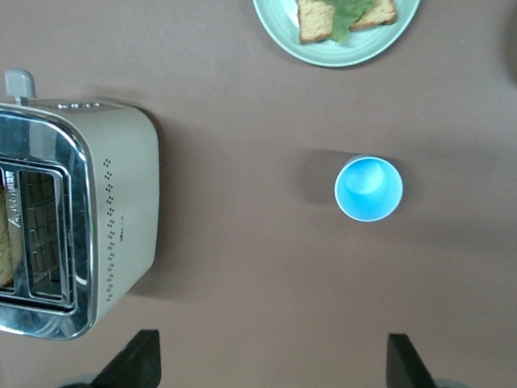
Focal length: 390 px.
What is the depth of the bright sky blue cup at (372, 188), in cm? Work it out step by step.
Physical size ~ 8.4 cm
Endpoints: (335, 188), (403, 188)
Size in pixels = 403 - 335 = 68 px
Distance from the camera = focal length * physical size / size in pixels = 390 * 8.4 / 68 = 48.2 cm
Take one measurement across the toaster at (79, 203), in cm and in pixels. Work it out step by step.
Physical size ~ 17.3 cm
Endpoints: (6, 203), (158, 203)
Size in pixels = 158 - 6 = 152 px
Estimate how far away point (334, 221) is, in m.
0.547
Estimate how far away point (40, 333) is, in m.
0.421
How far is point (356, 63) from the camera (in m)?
0.483
